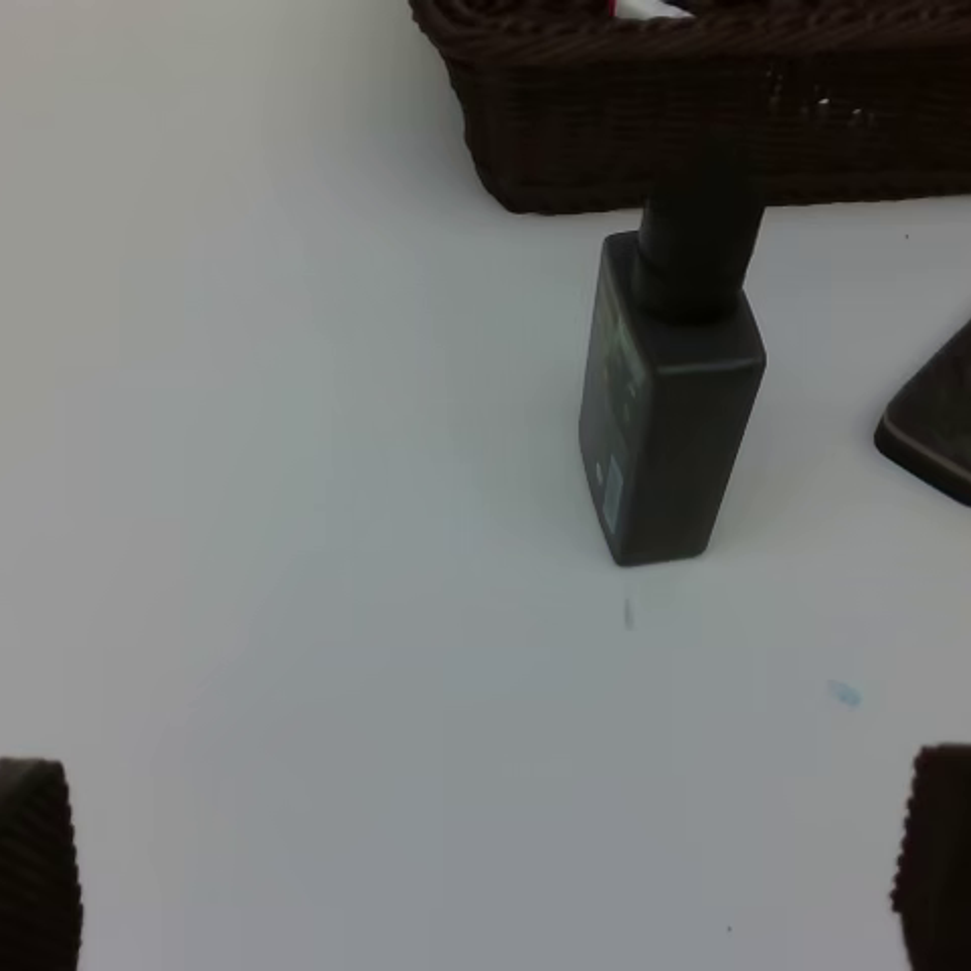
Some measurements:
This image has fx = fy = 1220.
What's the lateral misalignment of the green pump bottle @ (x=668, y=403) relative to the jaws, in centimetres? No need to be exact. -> It's 6 cm right.
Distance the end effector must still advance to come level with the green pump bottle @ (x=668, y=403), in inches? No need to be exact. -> 9 in along the approach axis.
